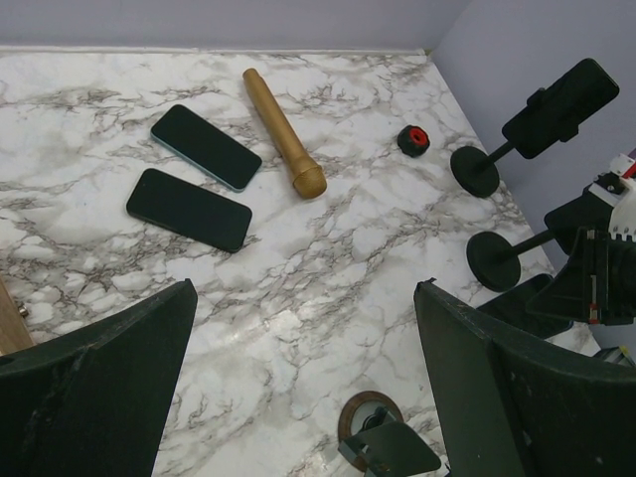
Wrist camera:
What's the depth of pixel (377, 188) in this frame? Use a full sentence.

Relative to the camera, pixel (377, 188) sits at a depth of 652 mm.

Estimate how far from the lens pixel (360, 304) is. Use a full sentence.

Looking through the camera, pixel (360, 304) is about 552 mm away.

What's the distance to pixel (318, 167) from the camera position? Use a full sentence.

Relative to the camera, pixel (318, 167) sits at a depth of 561 mm.

